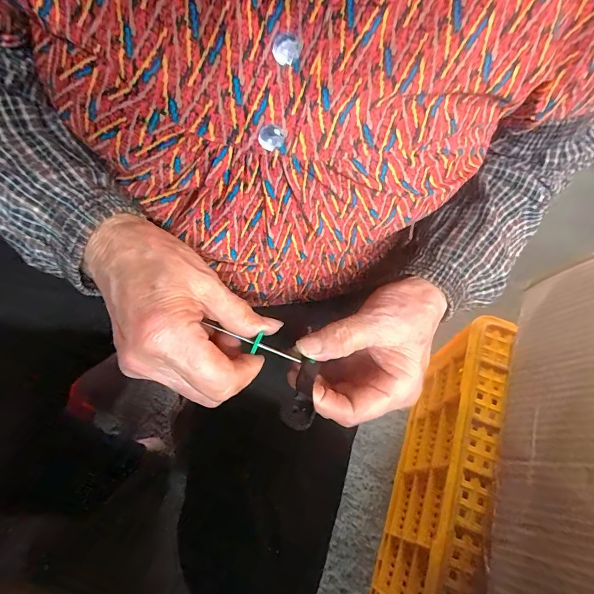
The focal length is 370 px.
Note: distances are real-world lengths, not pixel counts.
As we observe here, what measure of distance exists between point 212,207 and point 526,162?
0.853ft

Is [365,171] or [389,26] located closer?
[389,26]

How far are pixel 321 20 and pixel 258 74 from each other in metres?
0.036

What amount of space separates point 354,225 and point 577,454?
0.266 metres

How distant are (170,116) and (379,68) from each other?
4.16 inches

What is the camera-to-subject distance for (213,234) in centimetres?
24.5

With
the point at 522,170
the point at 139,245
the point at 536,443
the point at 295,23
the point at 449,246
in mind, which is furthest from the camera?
the point at 536,443

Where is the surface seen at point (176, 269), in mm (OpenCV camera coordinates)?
(-64, -14, 192)

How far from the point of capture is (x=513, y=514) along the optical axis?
321 mm

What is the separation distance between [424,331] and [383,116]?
0.428 feet

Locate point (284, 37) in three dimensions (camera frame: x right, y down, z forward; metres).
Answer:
(-0.006, -0.121, 0.170)

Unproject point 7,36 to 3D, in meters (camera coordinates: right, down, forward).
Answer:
(-0.173, -0.155, 0.218)

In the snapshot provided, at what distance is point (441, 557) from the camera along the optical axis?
0.438 m

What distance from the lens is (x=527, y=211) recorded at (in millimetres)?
305

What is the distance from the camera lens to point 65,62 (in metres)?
0.184

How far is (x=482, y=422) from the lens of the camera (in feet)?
1.704

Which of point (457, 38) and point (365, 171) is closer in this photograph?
point (457, 38)

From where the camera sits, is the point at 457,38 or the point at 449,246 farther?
the point at 449,246

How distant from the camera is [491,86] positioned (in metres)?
0.185

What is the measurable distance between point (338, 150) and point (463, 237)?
0.132 metres

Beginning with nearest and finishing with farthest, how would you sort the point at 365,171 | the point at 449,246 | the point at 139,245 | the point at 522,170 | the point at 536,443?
the point at 139,245
the point at 365,171
the point at 449,246
the point at 522,170
the point at 536,443

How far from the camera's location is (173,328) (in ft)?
0.566

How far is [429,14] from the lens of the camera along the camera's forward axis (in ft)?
0.539
